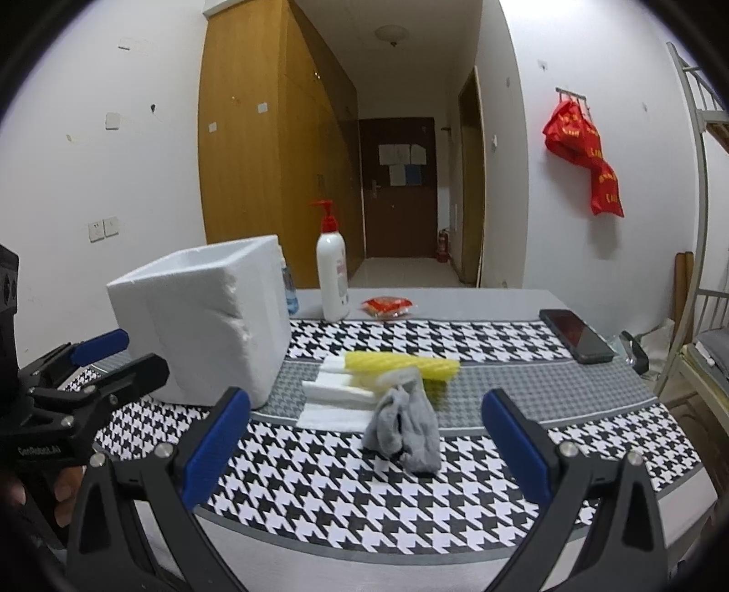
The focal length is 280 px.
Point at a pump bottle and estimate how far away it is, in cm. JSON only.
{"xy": [332, 273], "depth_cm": 43.7}
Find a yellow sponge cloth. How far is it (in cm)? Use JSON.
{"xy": [400, 362], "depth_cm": 26.0}
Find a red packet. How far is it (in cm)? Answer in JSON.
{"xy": [387, 306], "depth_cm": 46.0}
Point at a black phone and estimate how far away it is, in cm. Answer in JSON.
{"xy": [576, 334], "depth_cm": 34.7}
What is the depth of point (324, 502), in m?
0.178
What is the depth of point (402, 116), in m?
3.146
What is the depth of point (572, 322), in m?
0.384
